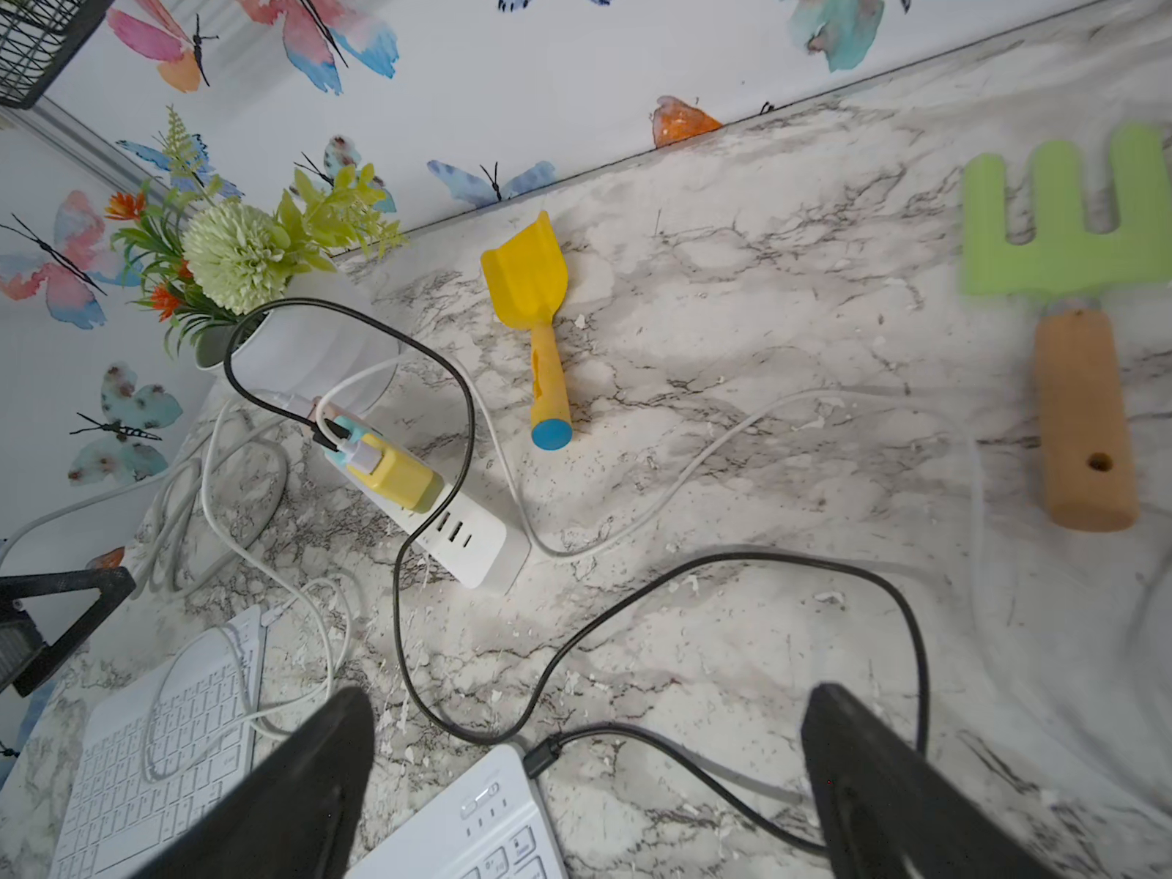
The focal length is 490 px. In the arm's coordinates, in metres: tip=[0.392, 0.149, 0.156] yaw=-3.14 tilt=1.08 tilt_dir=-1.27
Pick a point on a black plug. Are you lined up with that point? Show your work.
Black plug: pixel (542, 757)
Where the gripper would land if lowered vertically: (746, 738)
Gap right in the picture ≈ -0.099 m
Gap up in the picture ≈ -0.008 m
Picture right, in the arm's axes = (cos(yaw), sin(yaw)) = (cos(-3.14), sin(-3.14)) = (-1.000, -0.002)
Picture up, in the arm's axes = (-sin(yaw), cos(yaw)) = (0.002, -1.000)
Move = gap right × picture right + gap up × picture up = -0.099 × (-1.000, -0.002) + (-0.008) × (0.002, -1.000) = (0.099, 0.008) m
New position = tip + move = (0.392, 0.149) + (0.099, 0.008) = (0.491, 0.157) m
Distance to move = √(0.099² + 0.008²) = 0.099 m
Lined up (within 0.02 m)? 0.099 ≥ 0.02, so no
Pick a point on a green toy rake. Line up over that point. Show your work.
Green toy rake: pixel (1070, 250)
Where the gripper would land if lowered vertically: (746, 738)
Gap right in the picture ≈ 0.172 m
Gap up in the picture ≈ 0.175 m
Picture right, in the arm's axes = (cos(yaw), sin(yaw)) = (cos(-3.14), sin(-3.14)) = (-1.000, -0.002)
Picture up, in the arm's axes = (-sin(yaw), cos(yaw)) = (0.002, -1.000)
Move = gap right × picture right + gap up × picture up = 0.172 × (-1.000, -0.002) + 0.175 × (0.002, -1.000) = (-0.172, -0.175) m
New position = tip + move = (0.392, 0.149) + (-0.172, -0.175) = (0.220, -0.026) m
Distance to move = √((-0.172)² + (-0.175)²) = 0.245 m
Lined up to begin with (within 0.02 m)? 0.245 ≥ 0.02, so no
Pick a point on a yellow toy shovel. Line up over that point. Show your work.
Yellow toy shovel: pixel (529, 304)
Where the gripper would land if lowered vertically: (746, 738)
Gap right in the picture ≈ -0.122 m
Gap up in the picture ≈ 0.283 m
Picture right, in the arm's axes = (cos(yaw), sin(yaw)) = (cos(-3.14), sin(-3.14)) = (-1.000, -0.002)
Picture up, in the arm's axes = (-sin(yaw), cos(yaw)) = (0.002, -1.000)
Move = gap right × picture right + gap up × picture up = -0.122 × (-1.000, -0.002) + 0.283 × (0.002, -1.000) = (0.123, -0.283) m
New position = tip + move = (0.392, 0.149) + (0.123, -0.283) = (0.515, -0.134) m
Distance to move = √(0.123² + (-0.283)²) = 0.309 m
Lined up to begin with (within 0.02 m)? 0.309 ≥ 0.02, so no
